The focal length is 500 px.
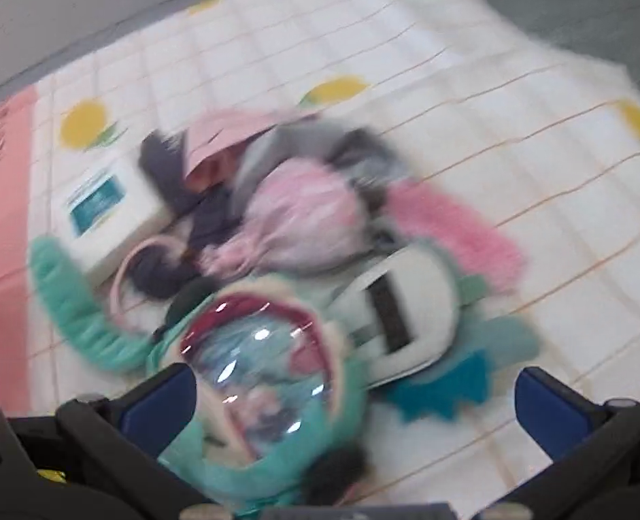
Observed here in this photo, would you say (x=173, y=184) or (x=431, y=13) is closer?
(x=173, y=184)

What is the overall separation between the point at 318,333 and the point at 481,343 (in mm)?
67

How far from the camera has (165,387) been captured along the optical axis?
0.391 ft

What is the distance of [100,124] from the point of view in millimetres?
383

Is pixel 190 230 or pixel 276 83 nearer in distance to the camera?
pixel 190 230

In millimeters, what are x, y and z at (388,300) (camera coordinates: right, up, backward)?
(28, -17, -213)

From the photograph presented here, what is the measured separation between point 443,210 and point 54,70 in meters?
1.512

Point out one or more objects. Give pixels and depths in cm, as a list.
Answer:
- quilted mat (502, 111): 30.0 cm
- teal label (107, 206): 28.7 cm
- teal plush toy (257, 390): 20.8 cm
- black strap (394, 317): 20.9 cm

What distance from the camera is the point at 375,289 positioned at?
0.219 metres

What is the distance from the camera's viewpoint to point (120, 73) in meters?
0.417

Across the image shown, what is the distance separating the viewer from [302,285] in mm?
260

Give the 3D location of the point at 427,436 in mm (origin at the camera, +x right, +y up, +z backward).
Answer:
(44, -75, -204)

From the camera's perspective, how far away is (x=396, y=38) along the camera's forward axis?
1.192 feet

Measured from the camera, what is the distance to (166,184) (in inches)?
11.70

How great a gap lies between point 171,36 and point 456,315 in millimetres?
388

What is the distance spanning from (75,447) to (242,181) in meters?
0.207

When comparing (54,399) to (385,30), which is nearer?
(54,399)

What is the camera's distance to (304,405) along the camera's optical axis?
19.6 centimetres
